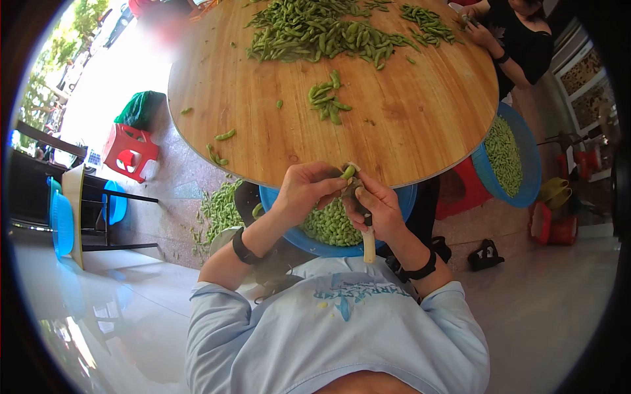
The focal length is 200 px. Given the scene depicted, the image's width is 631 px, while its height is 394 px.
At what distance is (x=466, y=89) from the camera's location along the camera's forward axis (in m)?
0.381

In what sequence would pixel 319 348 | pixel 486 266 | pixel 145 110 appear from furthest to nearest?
1. pixel 145 110
2. pixel 486 266
3. pixel 319 348

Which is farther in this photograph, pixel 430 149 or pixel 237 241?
pixel 430 149

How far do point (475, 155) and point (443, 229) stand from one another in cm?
66.1

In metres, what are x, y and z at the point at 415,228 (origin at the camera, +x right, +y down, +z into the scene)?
(0.460, 0.182, 0.868)

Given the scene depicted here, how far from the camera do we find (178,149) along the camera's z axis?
125.9cm

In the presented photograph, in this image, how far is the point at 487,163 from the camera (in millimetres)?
479

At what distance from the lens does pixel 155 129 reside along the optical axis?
4.231 feet

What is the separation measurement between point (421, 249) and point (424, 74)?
41.3 cm

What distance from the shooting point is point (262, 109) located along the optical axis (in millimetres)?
406

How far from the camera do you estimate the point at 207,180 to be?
1.206 meters

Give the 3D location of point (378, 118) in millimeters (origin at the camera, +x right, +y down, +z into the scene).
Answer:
(123, -146, 384)

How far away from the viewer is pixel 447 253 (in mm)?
883

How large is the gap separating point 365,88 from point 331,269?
0.399 metres

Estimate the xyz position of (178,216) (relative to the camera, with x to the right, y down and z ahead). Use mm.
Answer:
(-1014, 188, 1198)

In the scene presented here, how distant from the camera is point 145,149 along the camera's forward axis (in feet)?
3.893

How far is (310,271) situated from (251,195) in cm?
28.3

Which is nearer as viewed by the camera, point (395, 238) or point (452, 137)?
point (395, 238)

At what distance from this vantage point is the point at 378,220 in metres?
0.287

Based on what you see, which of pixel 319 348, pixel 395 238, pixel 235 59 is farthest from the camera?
pixel 235 59

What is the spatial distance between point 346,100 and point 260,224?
299mm

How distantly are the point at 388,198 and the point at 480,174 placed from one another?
1.813ft
